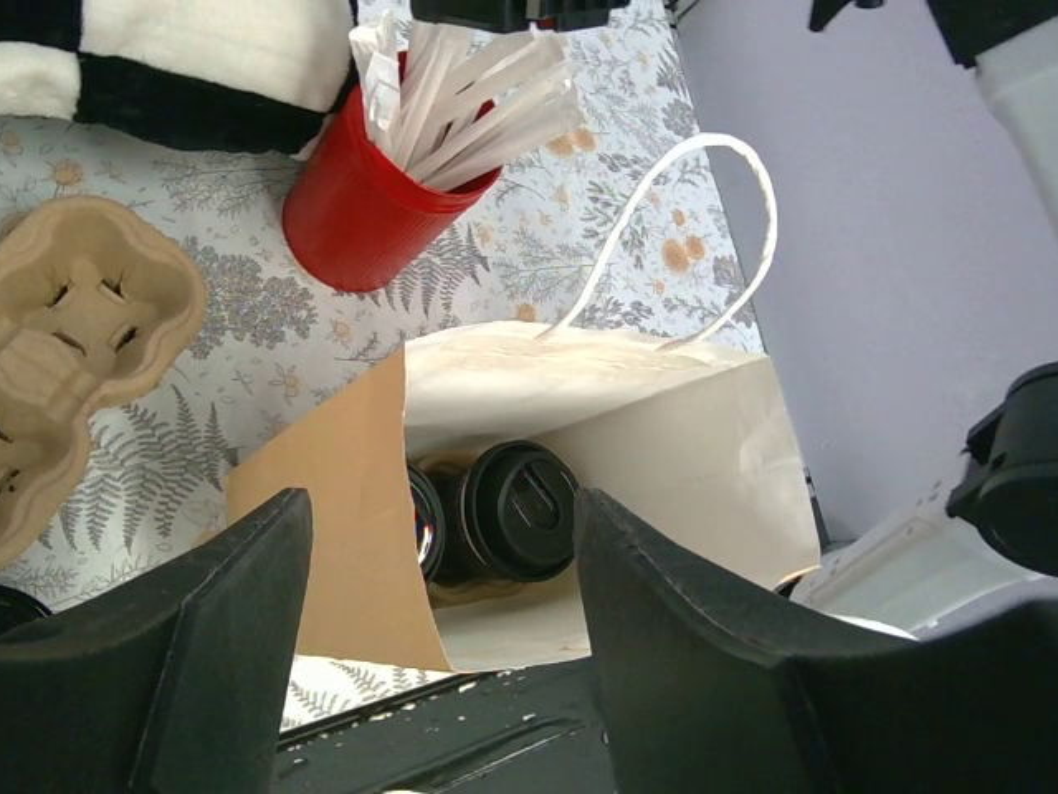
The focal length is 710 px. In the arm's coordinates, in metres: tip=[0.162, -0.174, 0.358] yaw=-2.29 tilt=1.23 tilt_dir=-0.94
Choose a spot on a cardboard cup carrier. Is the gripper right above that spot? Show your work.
Cardboard cup carrier: pixel (2, 382)
Spot straight below the gripper: (161, 575)
Offset right in the picture ≈ -0.098 m
Offset up in the picture ≈ 0.089 m
Picture right, in the arm's axes = (cos(yaw), sin(yaw)) = (cos(-2.29), sin(-2.29)) = (-0.659, -0.752)
Picture up, in the arm's axes = (-sin(yaw), cos(yaw)) = (0.752, -0.659)
Move = offset right × picture right + offset up × picture up = -0.098 × (-0.659, -0.752) + 0.089 × (0.752, -0.659) = (0.132, 0.015) m
Target = tip + move = (0.162, -0.174) + (0.132, 0.015) = (0.294, -0.159) m
Length of the move = √(0.132² + 0.015²) = 0.133 m
Lined up (within 0.02 m)? 0.133 ≥ 0.02, so no
